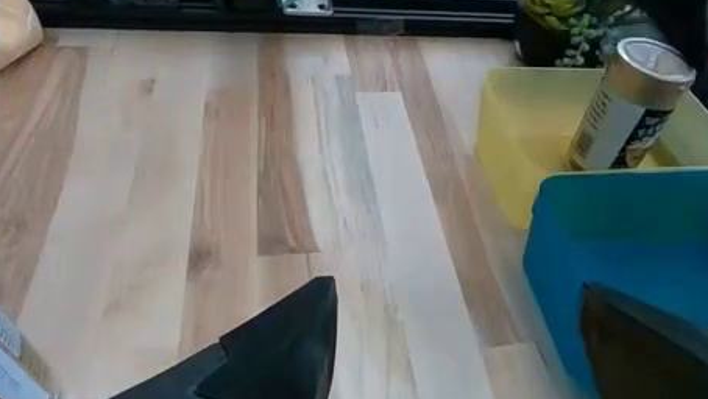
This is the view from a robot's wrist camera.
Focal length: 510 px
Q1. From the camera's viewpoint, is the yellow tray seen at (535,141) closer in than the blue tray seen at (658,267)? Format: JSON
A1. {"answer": false}

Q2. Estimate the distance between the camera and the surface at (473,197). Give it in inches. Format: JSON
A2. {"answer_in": 15.8}

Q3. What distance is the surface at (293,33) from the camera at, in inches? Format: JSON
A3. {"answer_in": 21.8}

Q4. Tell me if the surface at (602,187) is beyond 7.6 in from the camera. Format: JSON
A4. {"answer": true}

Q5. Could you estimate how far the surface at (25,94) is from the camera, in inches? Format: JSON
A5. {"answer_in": 17.8}

